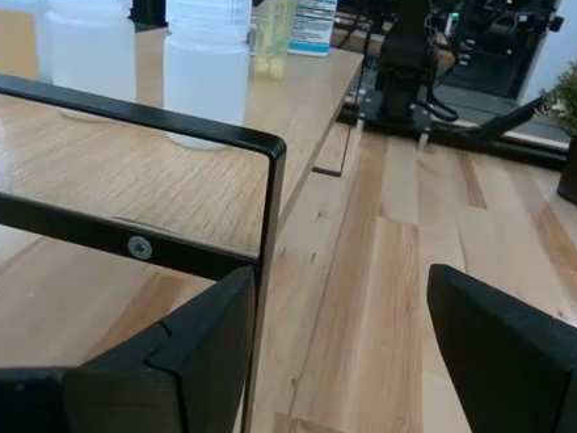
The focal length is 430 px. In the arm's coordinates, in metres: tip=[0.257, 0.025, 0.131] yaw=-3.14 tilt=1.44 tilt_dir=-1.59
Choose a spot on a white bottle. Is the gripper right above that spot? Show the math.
White bottle: pixel (209, 4)
Where the gripper would land: below the picture
Error right in the picture ≈ -0.052 m
Error up in the picture ≈ 0.076 m
Picture right, in the arm's axes = (cos(yaw), sin(yaw)) = (cos(-3.14), sin(-3.14)) = (-1.000, -0.002)
Picture up, in the arm's axes = (-sin(yaw), cos(yaw)) = (0.002, -1.000)
Move = error right * picture right + error up * picture up = -0.052 * (-1.000, -0.002) + 0.076 * (0.002, -1.000) = (0.052, -0.076) m
New position = tip + move = (0.257, 0.025) + (0.052, -0.076) = (0.309, -0.051) m
Distance to move = sqrt(0.052^2 + (-0.076)^2) = 0.092 m
Lined up (within 0.02 m)? 0.092 >= 0.02, so no
